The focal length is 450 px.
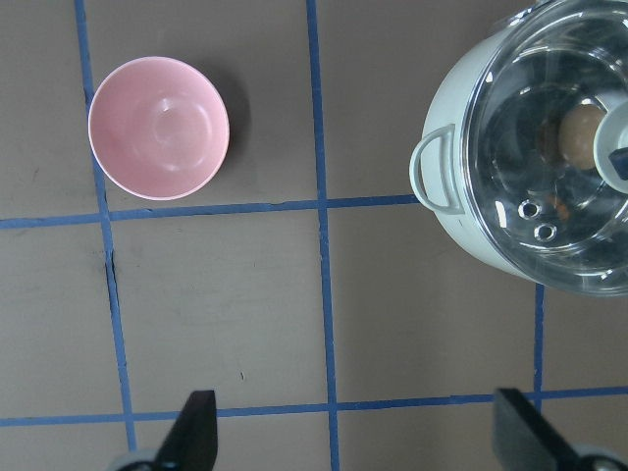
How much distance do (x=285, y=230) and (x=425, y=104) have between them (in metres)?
0.201

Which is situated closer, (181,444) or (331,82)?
(181,444)

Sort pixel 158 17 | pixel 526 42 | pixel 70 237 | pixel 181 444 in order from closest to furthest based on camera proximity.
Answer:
pixel 181 444 → pixel 526 42 → pixel 158 17 → pixel 70 237

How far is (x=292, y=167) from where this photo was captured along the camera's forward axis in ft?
1.606

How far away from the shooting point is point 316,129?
0.484 m

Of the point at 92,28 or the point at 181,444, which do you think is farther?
the point at 92,28

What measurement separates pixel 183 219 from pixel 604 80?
439 mm

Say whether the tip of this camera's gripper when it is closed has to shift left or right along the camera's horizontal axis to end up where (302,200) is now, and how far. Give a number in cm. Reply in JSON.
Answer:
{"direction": "left", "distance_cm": 2.9}

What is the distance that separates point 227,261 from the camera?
1.654ft

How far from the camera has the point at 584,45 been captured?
0.400 m

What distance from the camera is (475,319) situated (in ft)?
1.684

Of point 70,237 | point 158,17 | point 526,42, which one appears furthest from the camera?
point 70,237

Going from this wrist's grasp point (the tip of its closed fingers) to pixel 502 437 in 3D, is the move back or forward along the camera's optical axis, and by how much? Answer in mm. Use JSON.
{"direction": "back", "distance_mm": 22}

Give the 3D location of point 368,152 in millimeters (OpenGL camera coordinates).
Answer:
(54, 88, -487)

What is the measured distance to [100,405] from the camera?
52.8 centimetres

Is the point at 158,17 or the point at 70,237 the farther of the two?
the point at 70,237

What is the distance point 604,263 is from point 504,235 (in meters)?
0.101

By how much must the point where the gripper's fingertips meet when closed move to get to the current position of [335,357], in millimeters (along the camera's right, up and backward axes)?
(7, -82, -359)

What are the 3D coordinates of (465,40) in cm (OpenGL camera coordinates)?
(15.3, 20.2, -47.1)

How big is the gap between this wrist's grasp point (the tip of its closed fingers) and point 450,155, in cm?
25.3

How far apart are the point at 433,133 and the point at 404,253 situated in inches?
6.60

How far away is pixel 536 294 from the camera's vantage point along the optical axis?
50.9 cm

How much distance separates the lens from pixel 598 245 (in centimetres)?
40.6

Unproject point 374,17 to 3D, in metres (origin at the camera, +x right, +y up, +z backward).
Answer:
(0.058, 0.224, -0.468)

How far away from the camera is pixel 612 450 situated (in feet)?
1.755

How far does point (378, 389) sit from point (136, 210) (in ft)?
1.110

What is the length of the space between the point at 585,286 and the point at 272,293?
1.000 feet
